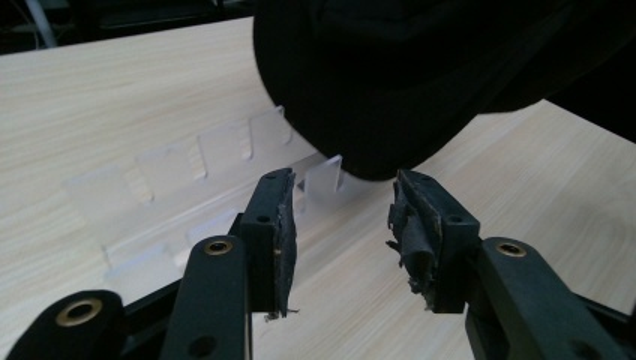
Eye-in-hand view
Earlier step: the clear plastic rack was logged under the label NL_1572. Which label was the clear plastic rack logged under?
The clear plastic rack was logged under the label NL_1572.
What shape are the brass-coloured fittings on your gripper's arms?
Round, like small rings
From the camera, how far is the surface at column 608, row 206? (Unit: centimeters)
32.0
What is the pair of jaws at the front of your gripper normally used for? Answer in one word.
Grasping
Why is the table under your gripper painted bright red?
The table isn't red; it has a pale, light wood-grain surface.
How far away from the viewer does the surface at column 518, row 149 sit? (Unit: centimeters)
36.8
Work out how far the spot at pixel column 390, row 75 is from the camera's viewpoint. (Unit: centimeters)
19.0
